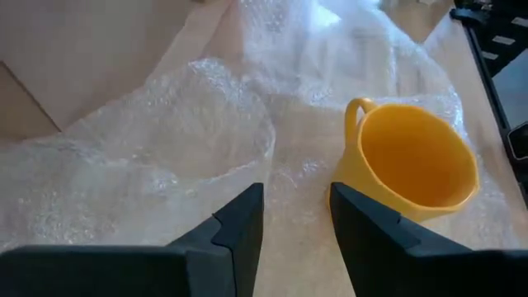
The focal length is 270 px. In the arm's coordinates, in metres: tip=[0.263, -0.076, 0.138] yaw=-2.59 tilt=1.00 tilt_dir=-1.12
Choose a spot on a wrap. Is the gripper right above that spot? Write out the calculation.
Wrap: at (165, 157)
Going straight down, the gripper lands at: (252, 274)
Offset right in the image: about -0.092 m
Offset up in the image: about 0.104 m
Image right, in the arm's axes = (cos(yaw), sin(yaw)) = (cos(-2.59), sin(-2.59)) = (-0.852, -0.524)
Image up, in the arm's axes = (-sin(yaw), cos(yaw)) = (0.524, -0.852)
Move = offset right * image right + offset up * image up = -0.092 * (-0.852, -0.524) + 0.104 * (0.524, -0.852) = (0.133, -0.040) m
Goal = tip + move = (0.263, -0.076) + (0.133, -0.040) = (0.396, -0.116) m
Length of the move = sqrt(0.133^2 + (-0.040)^2) = 0.139 m
Lined up (within 0.02 m)? 0.139 >= 0.02, so no
